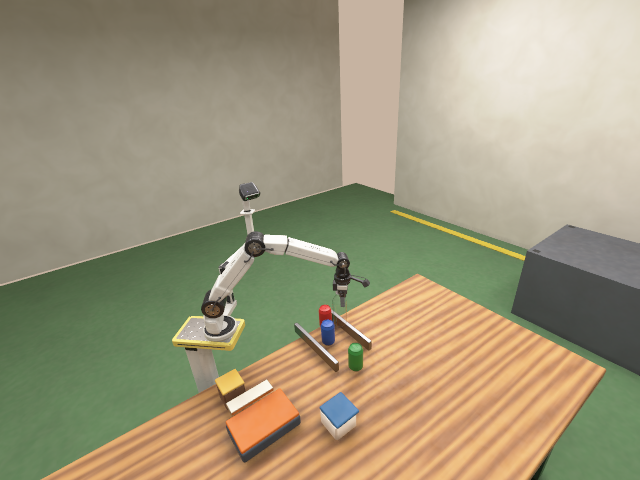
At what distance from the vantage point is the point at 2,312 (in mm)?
3308

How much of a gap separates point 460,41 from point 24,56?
457.6 centimetres

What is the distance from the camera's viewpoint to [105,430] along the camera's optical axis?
2120 mm

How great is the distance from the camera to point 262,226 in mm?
4858

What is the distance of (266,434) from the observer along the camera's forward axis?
116.4 cm

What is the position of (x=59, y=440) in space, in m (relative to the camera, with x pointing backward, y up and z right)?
(-2.076, -1.255, -1.631)

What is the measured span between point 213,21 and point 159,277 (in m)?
3.238

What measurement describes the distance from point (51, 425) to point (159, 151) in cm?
320.2

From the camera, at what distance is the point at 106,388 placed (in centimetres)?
241.3

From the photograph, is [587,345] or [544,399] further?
[587,345]

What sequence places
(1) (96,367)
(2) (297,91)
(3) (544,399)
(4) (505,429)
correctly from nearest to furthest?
1. (4) (505,429)
2. (3) (544,399)
3. (1) (96,367)
4. (2) (297,91)

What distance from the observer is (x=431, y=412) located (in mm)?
1275

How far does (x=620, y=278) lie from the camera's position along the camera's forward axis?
7.348 feet

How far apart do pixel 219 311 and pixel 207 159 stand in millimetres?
3877

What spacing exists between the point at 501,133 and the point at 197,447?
4.018m

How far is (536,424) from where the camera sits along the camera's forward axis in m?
1.211

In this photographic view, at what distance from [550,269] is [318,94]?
4272 mm

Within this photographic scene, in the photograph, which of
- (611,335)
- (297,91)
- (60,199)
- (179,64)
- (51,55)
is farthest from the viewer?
(297,91)

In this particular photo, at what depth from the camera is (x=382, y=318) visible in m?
1.769

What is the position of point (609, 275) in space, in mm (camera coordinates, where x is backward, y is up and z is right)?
(-2277, -244, 1988)

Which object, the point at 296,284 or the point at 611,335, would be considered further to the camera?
the point at 296,284

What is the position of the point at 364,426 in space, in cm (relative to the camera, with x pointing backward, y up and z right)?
(-123.9, -69.7, 16.6)

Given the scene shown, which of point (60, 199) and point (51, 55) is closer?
point (51, 55)
